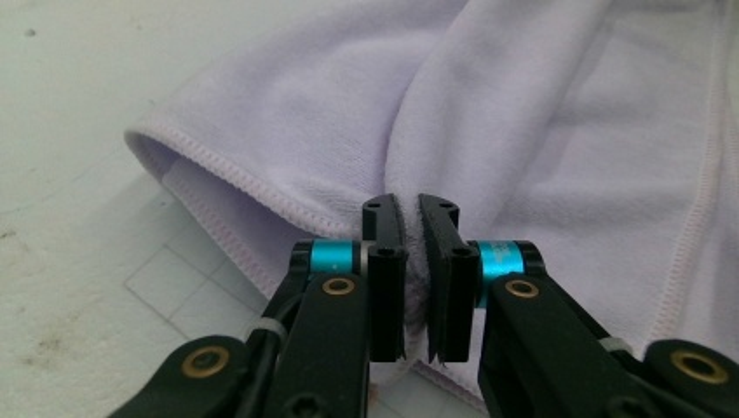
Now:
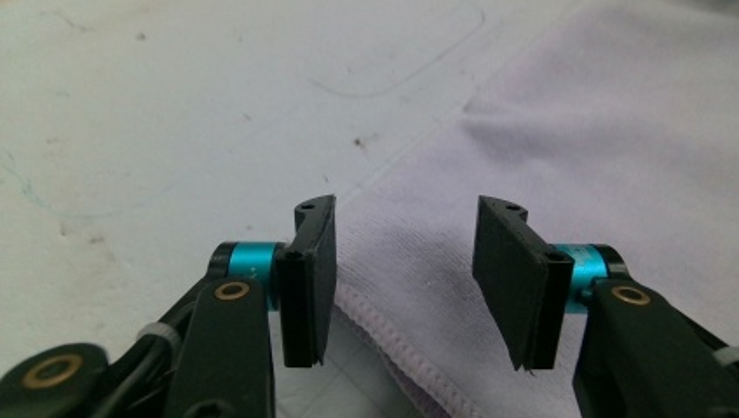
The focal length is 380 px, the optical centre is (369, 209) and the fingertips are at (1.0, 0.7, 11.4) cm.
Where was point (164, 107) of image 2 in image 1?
[65, 101]
